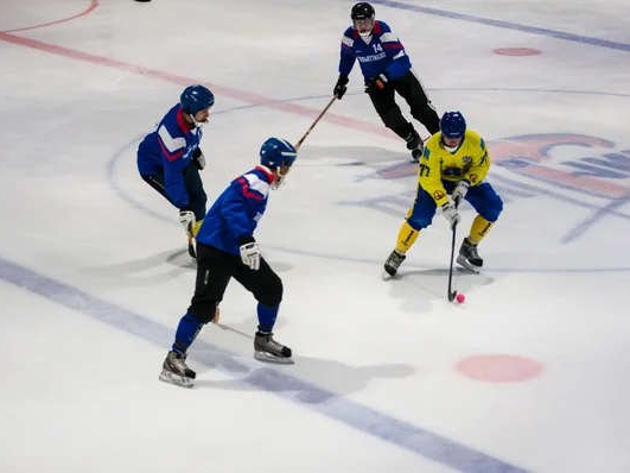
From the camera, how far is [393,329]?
12.7 metres

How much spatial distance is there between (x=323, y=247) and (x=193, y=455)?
5.06 metres

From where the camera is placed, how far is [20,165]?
18352mm

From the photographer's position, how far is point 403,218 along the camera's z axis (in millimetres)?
16279

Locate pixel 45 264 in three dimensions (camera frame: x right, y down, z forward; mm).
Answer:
(-1608, 166, 14498)

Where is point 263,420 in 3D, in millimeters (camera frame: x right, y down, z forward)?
(-226, 813, 10767)

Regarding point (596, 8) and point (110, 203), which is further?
point (596, 8)

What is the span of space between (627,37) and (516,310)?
15111mm

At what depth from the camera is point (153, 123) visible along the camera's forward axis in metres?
20.7

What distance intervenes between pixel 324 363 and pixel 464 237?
149 inches

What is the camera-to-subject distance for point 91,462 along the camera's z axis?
10.1 meters

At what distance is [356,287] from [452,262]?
22.3 inches

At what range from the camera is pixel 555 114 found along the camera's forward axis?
21.3 meters

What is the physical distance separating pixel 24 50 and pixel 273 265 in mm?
12059

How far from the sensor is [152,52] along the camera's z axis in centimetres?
2596

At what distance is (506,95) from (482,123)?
6.00 ft

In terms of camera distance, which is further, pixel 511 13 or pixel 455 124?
pixel 511 13

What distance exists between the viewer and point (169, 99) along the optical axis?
22.3 metres

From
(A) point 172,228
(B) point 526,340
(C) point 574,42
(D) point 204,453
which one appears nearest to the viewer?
(D) point 204,453

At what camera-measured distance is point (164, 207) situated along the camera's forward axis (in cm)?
1666

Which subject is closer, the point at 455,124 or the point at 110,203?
the point at 455,124

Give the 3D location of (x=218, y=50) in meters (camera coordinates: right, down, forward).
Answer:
(-1.04, -2.02, 26.36)

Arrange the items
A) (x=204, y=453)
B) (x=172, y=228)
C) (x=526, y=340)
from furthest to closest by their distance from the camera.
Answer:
(x=172, y=228) > (x=526, y=340) > (x=204, y=453)
